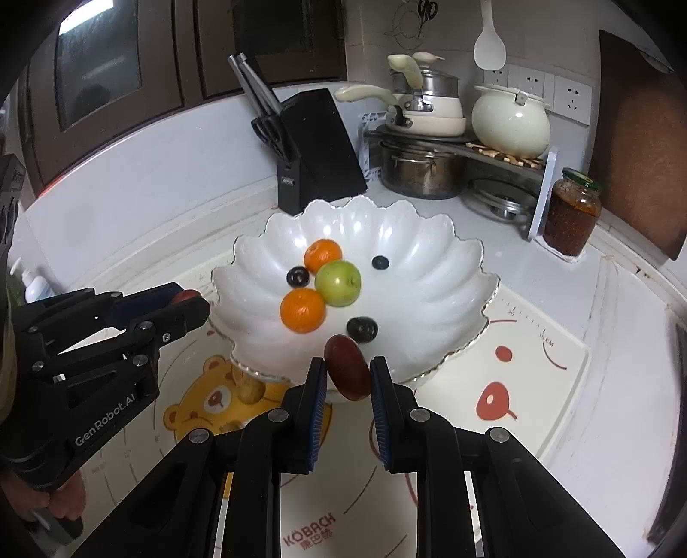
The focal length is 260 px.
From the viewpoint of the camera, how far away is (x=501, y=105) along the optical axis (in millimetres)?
306

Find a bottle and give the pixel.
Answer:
(34,287)

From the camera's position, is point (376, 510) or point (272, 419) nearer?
point (272, 419)

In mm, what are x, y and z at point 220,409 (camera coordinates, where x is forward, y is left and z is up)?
(215, 121, -109)

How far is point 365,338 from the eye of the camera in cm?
24.3

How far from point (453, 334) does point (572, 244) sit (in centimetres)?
33.7

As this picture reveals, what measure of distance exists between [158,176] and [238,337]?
369mm

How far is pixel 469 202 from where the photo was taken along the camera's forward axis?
0.502 m

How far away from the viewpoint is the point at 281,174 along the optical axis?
17.76 inches

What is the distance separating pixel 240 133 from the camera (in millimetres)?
401

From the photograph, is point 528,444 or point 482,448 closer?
point 482,448

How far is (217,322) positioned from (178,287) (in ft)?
0.214

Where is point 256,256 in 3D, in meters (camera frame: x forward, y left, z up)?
(0.310, 0.112, 0.047)

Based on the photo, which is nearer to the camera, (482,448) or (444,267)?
(482,448)

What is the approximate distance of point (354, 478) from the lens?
6.68 inches

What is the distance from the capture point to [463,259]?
275mm

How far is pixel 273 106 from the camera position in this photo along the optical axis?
12.44 inches

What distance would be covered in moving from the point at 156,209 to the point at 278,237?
0.908ft
